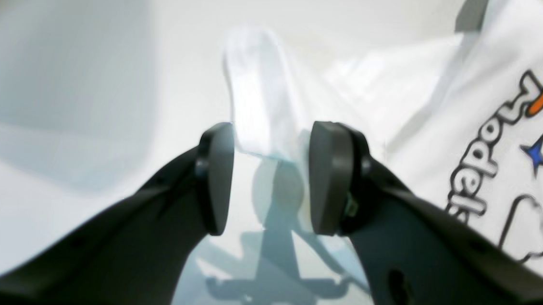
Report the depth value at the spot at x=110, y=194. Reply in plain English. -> Somewhere near 0.18 m.
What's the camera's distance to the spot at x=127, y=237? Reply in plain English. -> Roughly 0.06 m from the viewpoint.
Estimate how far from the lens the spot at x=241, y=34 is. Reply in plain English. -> The camera is 0.19 m from the spot at x=241, y=34.
